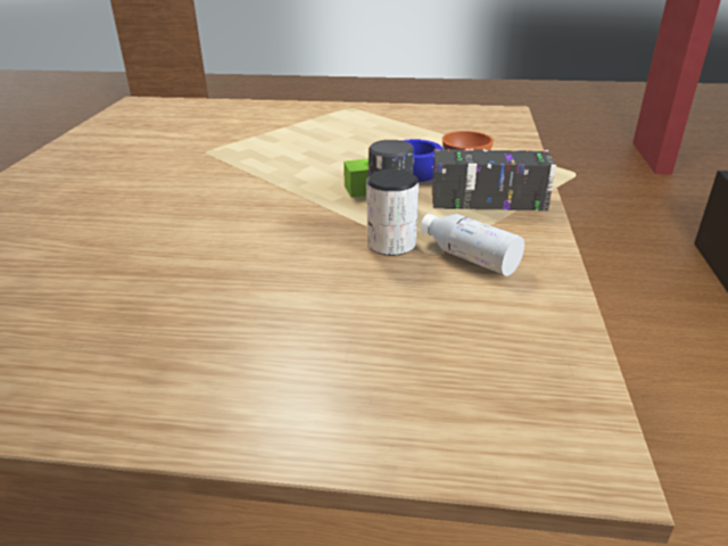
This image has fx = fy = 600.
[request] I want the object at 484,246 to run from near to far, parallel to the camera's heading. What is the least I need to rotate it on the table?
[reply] 47°
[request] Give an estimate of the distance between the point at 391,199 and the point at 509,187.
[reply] 256 mm
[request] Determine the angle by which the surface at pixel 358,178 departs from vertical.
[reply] 0°
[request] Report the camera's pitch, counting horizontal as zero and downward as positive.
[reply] 32°
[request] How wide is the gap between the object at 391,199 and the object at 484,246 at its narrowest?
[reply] 7 mm
